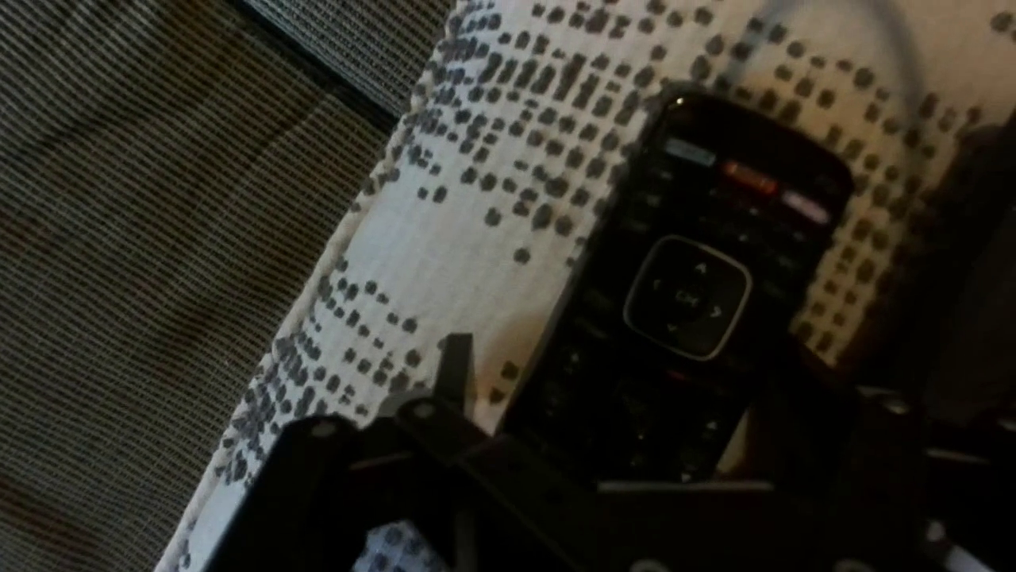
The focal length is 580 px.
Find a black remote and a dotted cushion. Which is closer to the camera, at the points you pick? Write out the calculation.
Black remote: pixel (710, 239), depth ≈ 13.9 cm
Dotted cushion: pixel (552, 74), depth ≈ 16.8 cm
Depths: 13.9 < 16.8
Answer: black remote
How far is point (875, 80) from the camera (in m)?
0.160
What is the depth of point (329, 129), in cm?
33.2
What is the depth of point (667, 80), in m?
0.159
